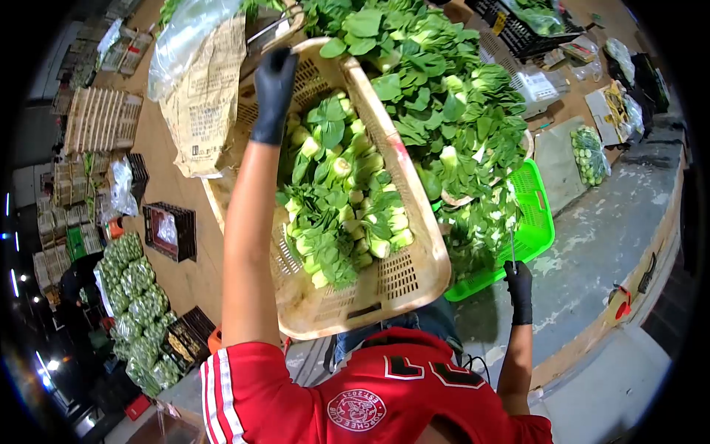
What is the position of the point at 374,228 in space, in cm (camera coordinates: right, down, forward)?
(7.5, 2.0, 75.7)

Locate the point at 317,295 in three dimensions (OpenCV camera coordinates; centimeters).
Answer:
(-11.9, 24.6, 73.8)

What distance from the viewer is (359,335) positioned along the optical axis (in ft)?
1.534

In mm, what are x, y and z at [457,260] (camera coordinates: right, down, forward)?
(523, 193, 1040)

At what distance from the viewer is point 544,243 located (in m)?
0.883

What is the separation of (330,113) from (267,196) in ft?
1.537

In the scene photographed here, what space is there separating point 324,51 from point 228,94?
247mm

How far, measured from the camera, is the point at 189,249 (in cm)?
153.1

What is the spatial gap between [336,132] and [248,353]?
2.076ft

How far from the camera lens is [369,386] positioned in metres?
0.198

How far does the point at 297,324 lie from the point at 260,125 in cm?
51.6

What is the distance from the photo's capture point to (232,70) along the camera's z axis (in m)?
0.391

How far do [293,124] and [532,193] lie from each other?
1191 millimetres

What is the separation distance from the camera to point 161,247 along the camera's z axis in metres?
1.560

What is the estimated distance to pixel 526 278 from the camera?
38.7cm

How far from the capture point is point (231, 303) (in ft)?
0.765

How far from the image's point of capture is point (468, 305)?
0.975 meters
